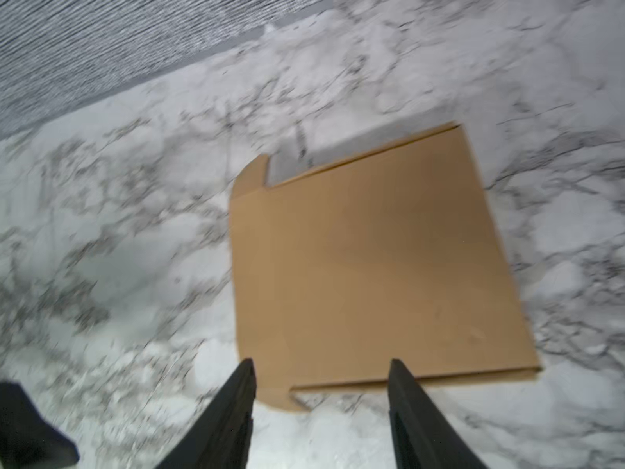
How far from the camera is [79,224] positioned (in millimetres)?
409

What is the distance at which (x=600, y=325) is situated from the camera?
169 mm

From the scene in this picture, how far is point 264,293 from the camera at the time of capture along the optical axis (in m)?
0.213

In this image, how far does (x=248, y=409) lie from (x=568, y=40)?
33.0 centimetres

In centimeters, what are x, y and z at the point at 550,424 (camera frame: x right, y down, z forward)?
(15.9, 11.7, 17.0)

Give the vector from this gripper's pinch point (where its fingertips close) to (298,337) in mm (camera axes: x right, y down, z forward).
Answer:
(-15, 22, 100)

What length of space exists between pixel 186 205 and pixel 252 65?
0.607ft

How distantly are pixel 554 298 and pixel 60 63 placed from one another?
63.9 centimetres

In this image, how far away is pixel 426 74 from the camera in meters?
0.245

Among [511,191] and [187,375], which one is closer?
[511,191]

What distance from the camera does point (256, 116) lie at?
31.7cm

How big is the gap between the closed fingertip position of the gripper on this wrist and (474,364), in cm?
10.8

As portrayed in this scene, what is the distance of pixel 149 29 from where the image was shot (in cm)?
33.0

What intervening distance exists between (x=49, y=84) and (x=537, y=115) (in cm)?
65.5

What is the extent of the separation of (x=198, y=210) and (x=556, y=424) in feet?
1.204

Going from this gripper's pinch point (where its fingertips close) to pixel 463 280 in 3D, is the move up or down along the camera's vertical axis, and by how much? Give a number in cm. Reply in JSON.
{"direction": "up", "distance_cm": 2.2}

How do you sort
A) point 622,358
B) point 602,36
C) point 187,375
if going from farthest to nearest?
point 187,375 → point 602,36 → point 622,358

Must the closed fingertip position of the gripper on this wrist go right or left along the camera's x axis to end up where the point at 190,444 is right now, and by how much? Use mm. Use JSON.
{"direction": "left", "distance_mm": 33}

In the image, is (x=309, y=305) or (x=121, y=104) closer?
(x=309, y=305)

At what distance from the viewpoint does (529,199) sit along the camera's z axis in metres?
0.196

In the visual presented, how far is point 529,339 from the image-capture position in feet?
0.474

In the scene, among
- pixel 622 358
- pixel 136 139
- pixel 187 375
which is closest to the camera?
pixel 622 358

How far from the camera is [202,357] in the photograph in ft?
0.933

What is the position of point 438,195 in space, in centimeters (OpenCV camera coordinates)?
(8.6, -2.5, 17.4)

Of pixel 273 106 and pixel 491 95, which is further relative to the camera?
pixel 273 106

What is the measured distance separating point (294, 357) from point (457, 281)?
0.123 metres

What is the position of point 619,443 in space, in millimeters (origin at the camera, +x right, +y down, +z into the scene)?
(190, 120, 157)
